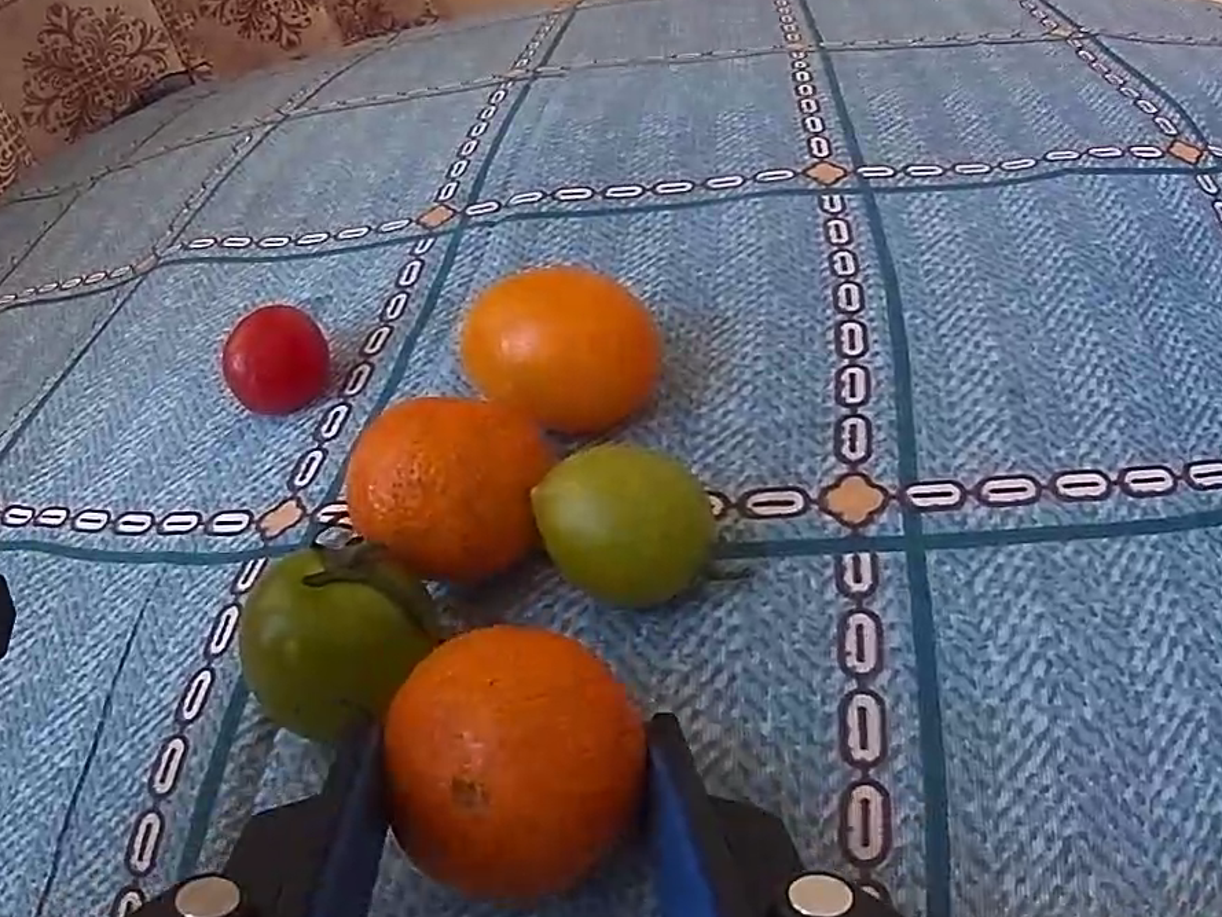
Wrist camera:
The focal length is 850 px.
Input: How wide must the gripper open to fit around the red tomato? I need it in millimeters. Tell me briefly.
Output: Something like 28mm.
Input: What does the green fruit located at [626, 524] measure across? I need it in millimeters. Tell me briefly.
Output: Around 28mm, I'd say.
Input: i need the depth for the red tomato
I need it in millimeters. Answer in a sentence.
Output: That's 209mm.
Input: What's the straight distance from the green fruit located at [626, 524] over to the red tomato located at [275, 349]? I need it in millimeters. Answer in a sentence.
Output: It comes to 116mm.
